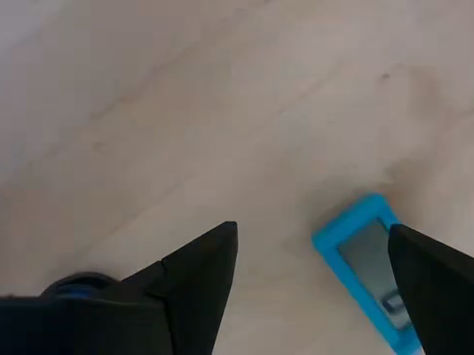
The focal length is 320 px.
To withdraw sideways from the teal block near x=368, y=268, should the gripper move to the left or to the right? left
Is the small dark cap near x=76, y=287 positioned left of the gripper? yes
